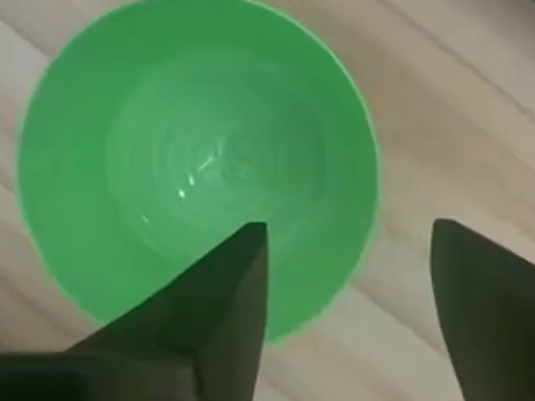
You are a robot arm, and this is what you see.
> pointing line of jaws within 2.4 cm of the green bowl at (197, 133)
No.
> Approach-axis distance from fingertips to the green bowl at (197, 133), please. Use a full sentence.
Moving straight along its axis, the tool tip reaches the level of the green bowl at (197, 133) after 10.3 cm.
